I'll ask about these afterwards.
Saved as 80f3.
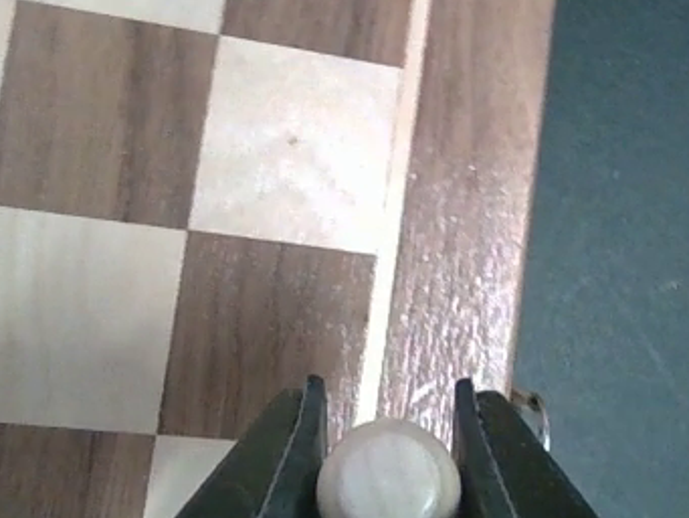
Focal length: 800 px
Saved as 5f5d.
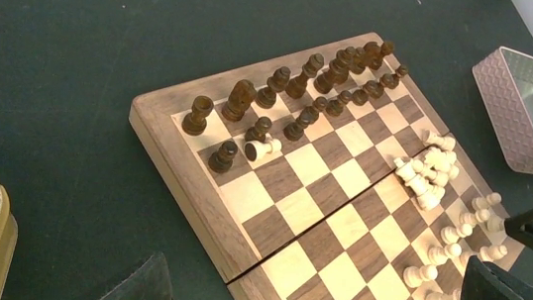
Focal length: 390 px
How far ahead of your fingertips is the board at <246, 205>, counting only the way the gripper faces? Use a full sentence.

The gripper's remaining advance to be level with the board at <246, 205> is 156 millimetres.

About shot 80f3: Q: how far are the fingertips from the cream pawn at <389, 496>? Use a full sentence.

The cream pawn at <389, 496> lies roughly 30 millimetres from the fingertips.

